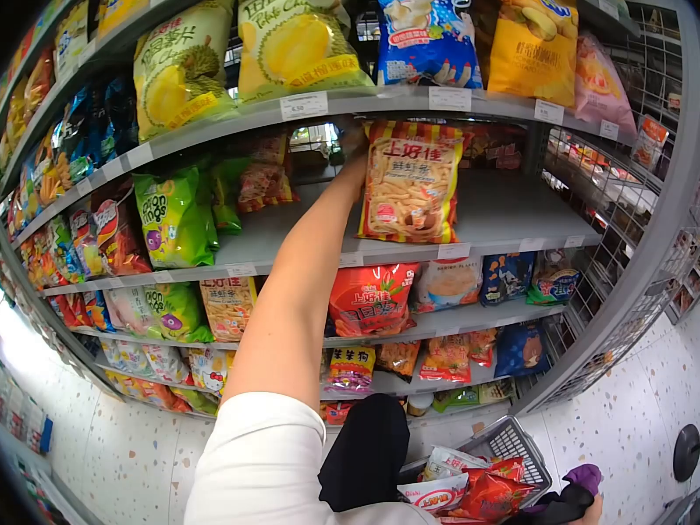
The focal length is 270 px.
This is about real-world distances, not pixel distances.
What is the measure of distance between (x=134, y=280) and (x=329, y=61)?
0.53 metres

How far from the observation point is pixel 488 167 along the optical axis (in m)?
0.62

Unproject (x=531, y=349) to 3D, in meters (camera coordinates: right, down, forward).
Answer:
(0.481, 0.234, 0.575)

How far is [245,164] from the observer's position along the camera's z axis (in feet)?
1.71

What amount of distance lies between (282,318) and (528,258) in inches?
21.07

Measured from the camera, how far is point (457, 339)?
65.6cm

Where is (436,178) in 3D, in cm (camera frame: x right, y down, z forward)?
(11.4, -11.4, 33.6)

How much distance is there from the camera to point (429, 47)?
0.20 m

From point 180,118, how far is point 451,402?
1045mm

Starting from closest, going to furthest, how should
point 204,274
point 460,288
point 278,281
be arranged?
point 278,281 < point 204,274 < point 460,288

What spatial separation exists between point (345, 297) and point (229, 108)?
32.1 centimetres

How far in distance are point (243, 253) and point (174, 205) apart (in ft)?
0.50

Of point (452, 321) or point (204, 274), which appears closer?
point (204, 274)

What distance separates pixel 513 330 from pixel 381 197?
53.8 cm

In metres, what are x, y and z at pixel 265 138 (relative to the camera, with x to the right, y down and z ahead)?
(-0.192, -0.274, 0.534)

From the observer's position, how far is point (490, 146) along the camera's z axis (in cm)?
58.5

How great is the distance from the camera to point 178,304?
0.49m

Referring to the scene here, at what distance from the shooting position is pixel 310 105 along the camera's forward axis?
0.26m

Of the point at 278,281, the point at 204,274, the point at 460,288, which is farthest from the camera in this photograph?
the point at 460,288

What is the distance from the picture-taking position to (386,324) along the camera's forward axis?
17.98 inches

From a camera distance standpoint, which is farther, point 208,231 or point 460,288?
point 460,288

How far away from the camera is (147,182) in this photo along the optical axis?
1.143 ft
